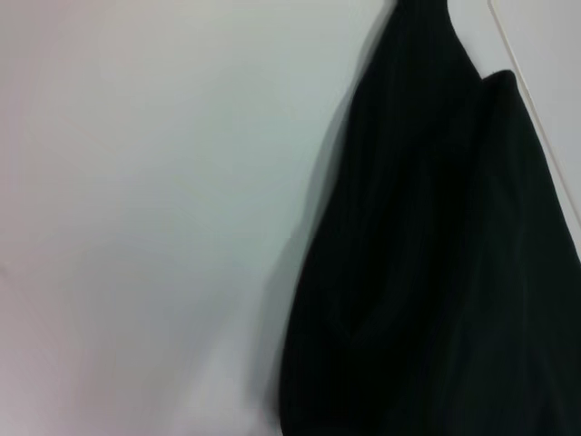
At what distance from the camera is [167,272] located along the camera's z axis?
0.150 meters

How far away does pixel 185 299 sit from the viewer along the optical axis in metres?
0.154

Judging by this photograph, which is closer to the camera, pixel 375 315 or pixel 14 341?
pixel 14 341

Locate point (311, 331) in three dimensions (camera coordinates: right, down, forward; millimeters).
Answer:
(9, 37, 184)

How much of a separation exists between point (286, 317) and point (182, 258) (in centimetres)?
4.7

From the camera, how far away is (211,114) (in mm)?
162

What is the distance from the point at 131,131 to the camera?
0.470 ft

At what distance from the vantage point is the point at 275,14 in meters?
0.182

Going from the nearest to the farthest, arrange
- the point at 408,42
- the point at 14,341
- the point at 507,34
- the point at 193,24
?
1. the point at 14,341
2. the point at 193,24
3. the point at 408,42
4. the point at 507,34

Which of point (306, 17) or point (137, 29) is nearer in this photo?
point (137, 29)

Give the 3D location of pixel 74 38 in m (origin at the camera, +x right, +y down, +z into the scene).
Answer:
(-0.050, -0.044, 0.133)

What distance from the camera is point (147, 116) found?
0.481ft

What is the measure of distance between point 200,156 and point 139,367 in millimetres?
60

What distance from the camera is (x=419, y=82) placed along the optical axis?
0.772 feet

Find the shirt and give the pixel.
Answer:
(436, 273)

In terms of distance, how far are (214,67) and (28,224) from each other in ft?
0.231

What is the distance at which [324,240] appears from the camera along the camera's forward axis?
194 millimetres

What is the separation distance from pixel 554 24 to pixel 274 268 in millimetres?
302
